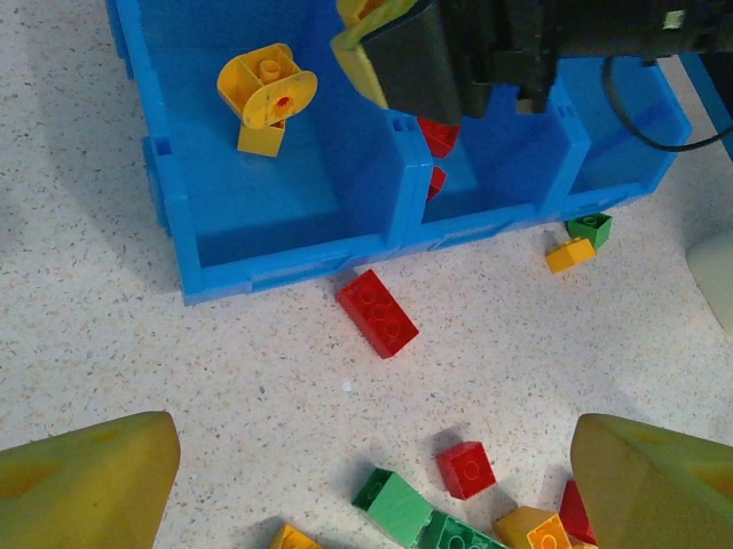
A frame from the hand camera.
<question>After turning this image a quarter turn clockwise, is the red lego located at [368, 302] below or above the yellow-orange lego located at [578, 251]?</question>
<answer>Above</answer>
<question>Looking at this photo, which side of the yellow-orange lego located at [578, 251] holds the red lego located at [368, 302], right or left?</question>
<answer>Left</answer>
